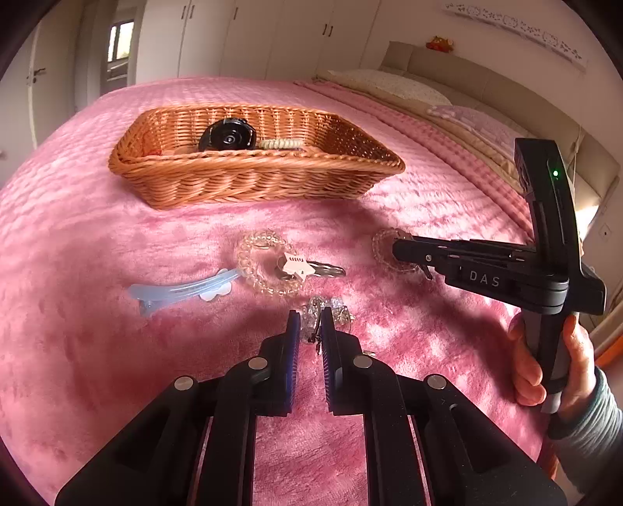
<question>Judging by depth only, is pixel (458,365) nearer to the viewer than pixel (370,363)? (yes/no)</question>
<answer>No.</answer>
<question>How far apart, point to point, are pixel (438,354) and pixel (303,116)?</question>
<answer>Roughly 34.6 cm.</answer>
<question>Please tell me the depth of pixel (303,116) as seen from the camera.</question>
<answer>Roughly 31.7 cm.</answer>
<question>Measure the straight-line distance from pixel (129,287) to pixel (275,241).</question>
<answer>Roughly 11.6 cm.</answer>
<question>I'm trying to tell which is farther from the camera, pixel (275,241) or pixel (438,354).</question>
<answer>Pixel (275,241).</answer>
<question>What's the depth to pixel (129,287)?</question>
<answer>Roughly 12.2 cm.</answer>
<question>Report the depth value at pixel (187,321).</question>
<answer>Roughly 12.2 cm.</answer>
